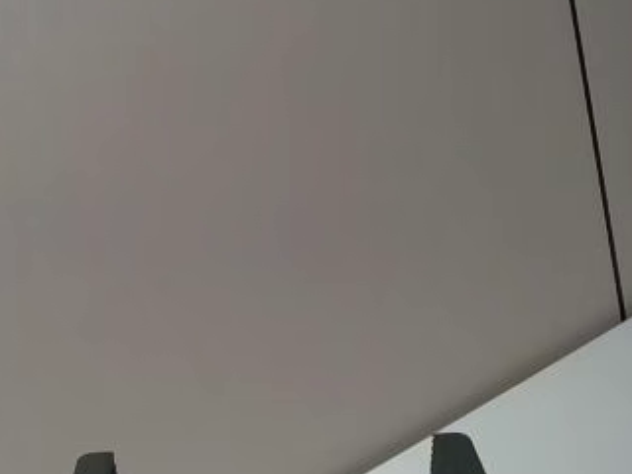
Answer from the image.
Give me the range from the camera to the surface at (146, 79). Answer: About 14.4 inches from the camera.
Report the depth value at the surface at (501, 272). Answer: 19.9 inches, roughly.
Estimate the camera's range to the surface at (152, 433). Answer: It's 15.8 inches away.
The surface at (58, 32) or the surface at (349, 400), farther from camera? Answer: The surface at (349, 400), it's more distant.
